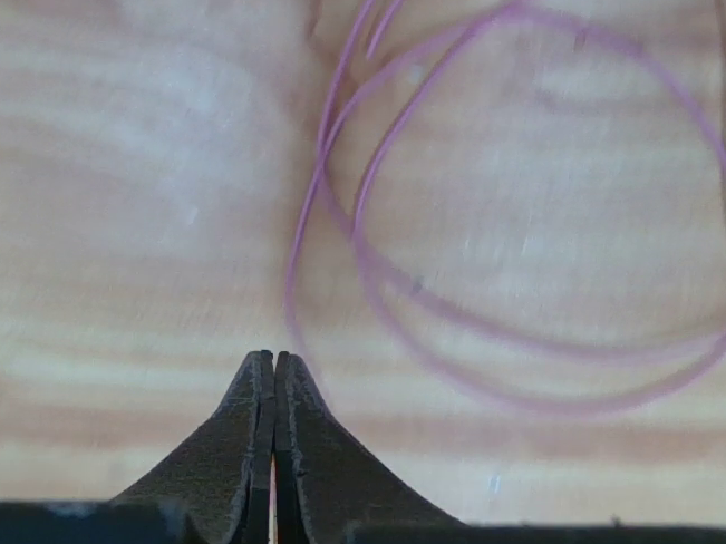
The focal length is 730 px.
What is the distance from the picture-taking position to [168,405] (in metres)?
0.19

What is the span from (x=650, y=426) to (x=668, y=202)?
61 mm

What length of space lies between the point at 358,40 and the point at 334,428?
80mm

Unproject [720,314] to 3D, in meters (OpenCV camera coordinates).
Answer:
(0.080, 0.010, 0.174)

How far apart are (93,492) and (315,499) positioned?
0.494 ft

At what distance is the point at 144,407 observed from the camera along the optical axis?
0.612 ft

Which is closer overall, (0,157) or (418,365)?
(0,157)

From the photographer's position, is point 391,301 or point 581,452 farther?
point 581,452

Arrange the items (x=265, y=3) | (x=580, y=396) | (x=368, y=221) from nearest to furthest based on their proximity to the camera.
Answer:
(x=265, y=3) < (x=368, y=221) < (x=580, y=396)

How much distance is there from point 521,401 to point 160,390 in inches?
3.61

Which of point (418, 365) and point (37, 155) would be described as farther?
point (418, 365)

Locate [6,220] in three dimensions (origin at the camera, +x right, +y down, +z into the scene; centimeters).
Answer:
(-8.4, -1.2, 16.1)

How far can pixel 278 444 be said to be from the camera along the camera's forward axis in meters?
0.09

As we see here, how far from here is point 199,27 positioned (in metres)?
0.14

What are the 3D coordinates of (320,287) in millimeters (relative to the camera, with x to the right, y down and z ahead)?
(-10, 4, 170)

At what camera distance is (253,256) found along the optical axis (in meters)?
0.17

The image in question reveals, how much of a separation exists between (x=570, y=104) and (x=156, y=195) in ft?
0.29

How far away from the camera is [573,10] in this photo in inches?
5.61

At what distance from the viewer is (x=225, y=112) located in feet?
0.49

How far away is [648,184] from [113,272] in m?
0.12

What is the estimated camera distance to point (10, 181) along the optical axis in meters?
0.16

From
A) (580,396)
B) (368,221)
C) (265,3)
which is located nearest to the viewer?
(265,3)

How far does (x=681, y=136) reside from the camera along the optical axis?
0.505ft
